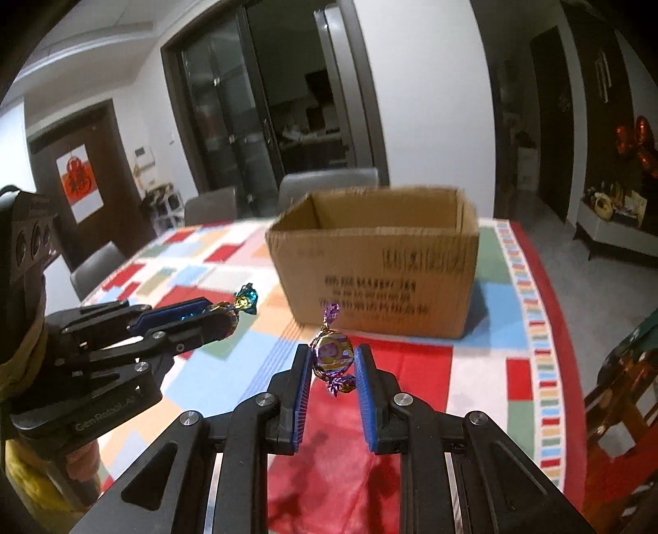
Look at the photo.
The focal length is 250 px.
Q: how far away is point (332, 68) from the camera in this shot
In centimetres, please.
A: 116.2
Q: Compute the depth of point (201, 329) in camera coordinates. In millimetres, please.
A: 129
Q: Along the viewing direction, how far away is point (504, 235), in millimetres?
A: 457
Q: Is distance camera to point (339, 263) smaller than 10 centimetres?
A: No.
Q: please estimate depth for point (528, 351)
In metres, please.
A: 0.243
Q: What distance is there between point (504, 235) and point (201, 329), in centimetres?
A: 57.2
